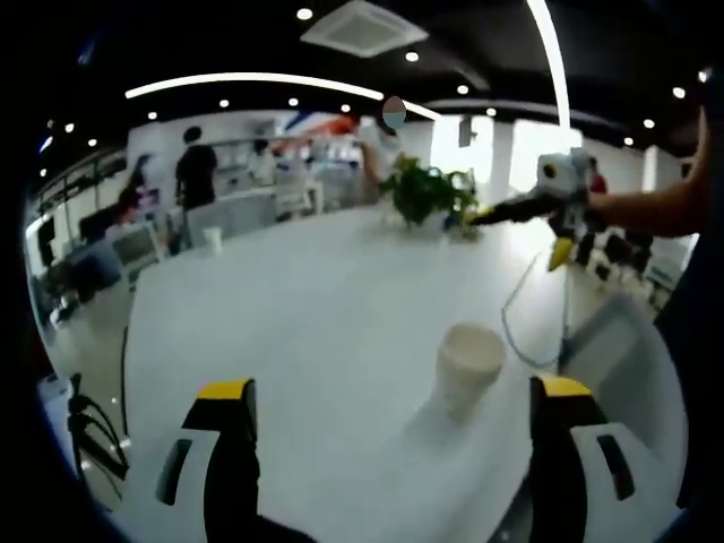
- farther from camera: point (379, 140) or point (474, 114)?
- Point (474, 114)
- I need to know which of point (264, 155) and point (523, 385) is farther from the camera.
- Point (264, 155)
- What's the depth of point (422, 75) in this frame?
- About 3.09 m
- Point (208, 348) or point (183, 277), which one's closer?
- Point (208, 348)
